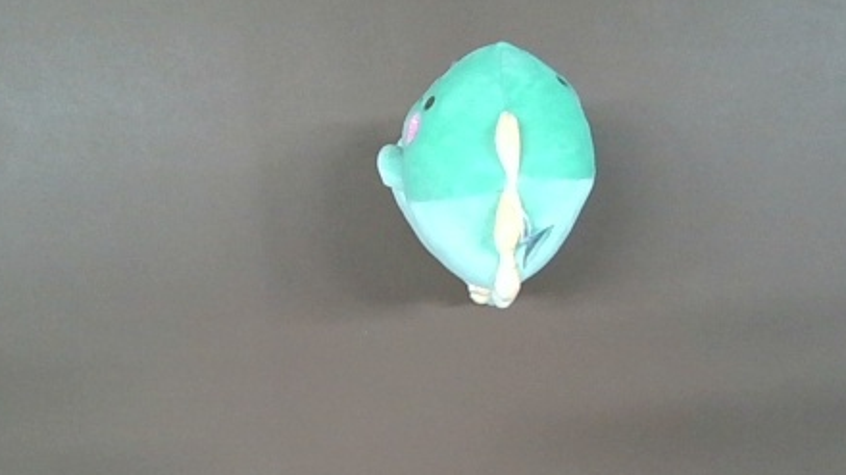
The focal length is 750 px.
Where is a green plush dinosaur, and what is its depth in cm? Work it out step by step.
Pixel: (487, 172)
Edges: (424, 245), (570, 84)
Size in pixels = sqrt((570 - 424)^2 + (245 - 84)^2) = 217 px
True size ≈ 11.3 cm
Depth = focal length * true size / size in pixels = 750 * 11.3 / 217 = 39.1 cm
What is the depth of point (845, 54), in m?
0.518
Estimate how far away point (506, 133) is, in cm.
35.8
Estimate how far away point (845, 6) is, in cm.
51.1
